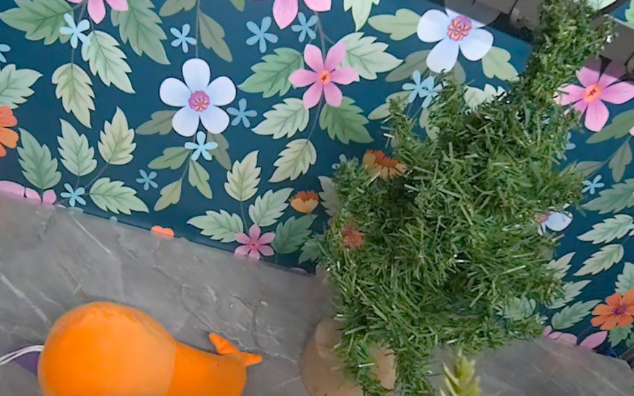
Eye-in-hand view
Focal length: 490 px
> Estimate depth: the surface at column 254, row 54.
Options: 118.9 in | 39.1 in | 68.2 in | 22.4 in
22.4 in
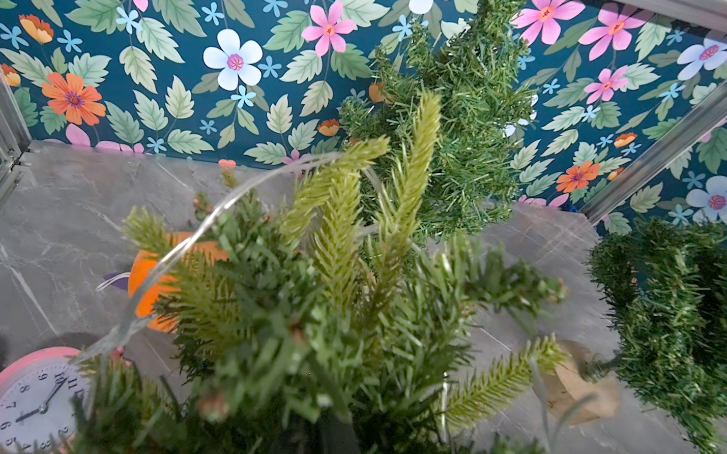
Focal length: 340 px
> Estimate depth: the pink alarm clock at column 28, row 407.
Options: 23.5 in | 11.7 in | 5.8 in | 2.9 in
11.7 in
